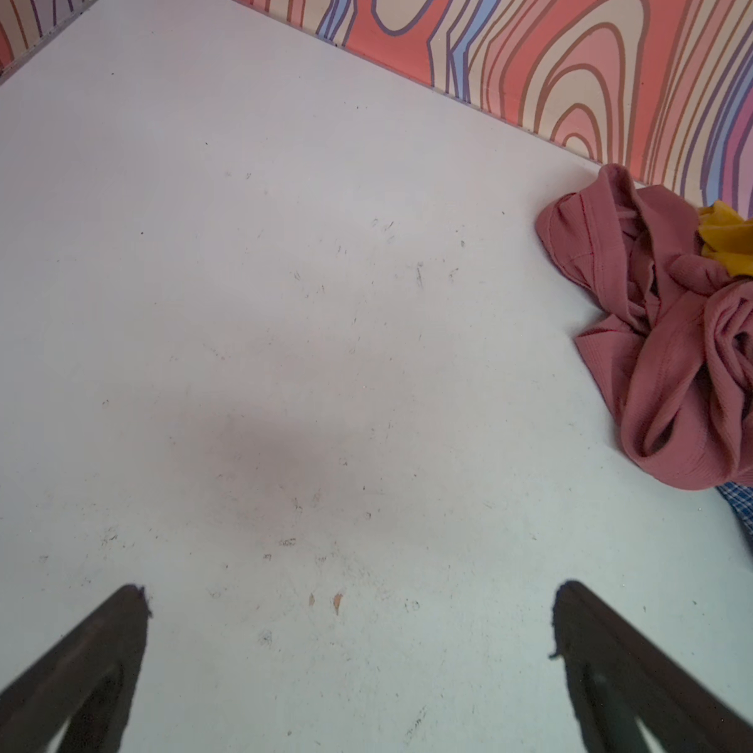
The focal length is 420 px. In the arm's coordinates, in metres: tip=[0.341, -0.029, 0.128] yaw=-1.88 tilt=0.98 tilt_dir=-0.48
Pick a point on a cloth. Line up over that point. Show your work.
Cloth: pixel (703, 364)
Going straight down, the gripper lands at: (279, 614)
Offset right in the picture ≈ 0.249 m
Offset up in the picture ≈ 0.127 m
Picture right, in the arm's axes = (cos(yaw), sin(yaw)) = (cos(-1.88), sin(-1.88)) = (-0.304, -0.953)
Picture up, in the arm's axes = (-sin(yaw), cos(yaw)) = (0.953, -0.304)
Move = offset right · picture right + offset up · picture up = 0.249 · (-0.304, -0.953) + 0.127 · (0.953, -0.304) = (0.045, -0.276) m
Target = tip + move = (0.341, -0.029) + (0.045, -0.276) = (0.386, -0.305) m
Length of the move = √(0.045² + (-0.276)²) = 0.280 m
Lined up before the move (within 0.02 m)? 0.280 ≥ 0.02, so no
